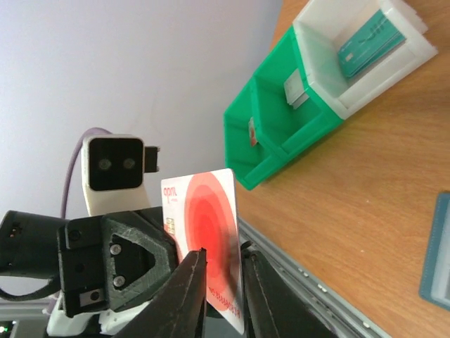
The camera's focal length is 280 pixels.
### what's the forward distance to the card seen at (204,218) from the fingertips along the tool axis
25 millimetres.

